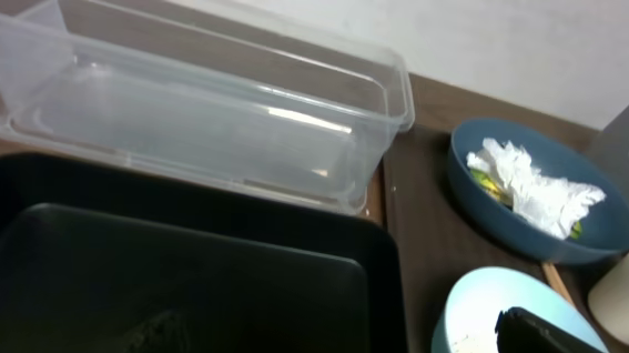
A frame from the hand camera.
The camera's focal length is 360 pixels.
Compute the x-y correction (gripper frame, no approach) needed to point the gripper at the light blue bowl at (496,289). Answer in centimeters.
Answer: It's 12.0 centimeters to the right and 11.0 centimeters down.
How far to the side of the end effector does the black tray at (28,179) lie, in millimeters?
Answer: Something like 209 millimeters to the left.
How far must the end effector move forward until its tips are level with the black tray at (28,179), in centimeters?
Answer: That'd be 15.0 centimeters.
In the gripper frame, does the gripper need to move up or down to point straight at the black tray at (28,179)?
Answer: For pointing at the black tray at (28,179), the required vertical shift in the gripper's own frame is down.
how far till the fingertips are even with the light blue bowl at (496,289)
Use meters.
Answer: 0.147 meters from the fingertips.
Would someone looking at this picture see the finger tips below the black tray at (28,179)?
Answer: Yes.
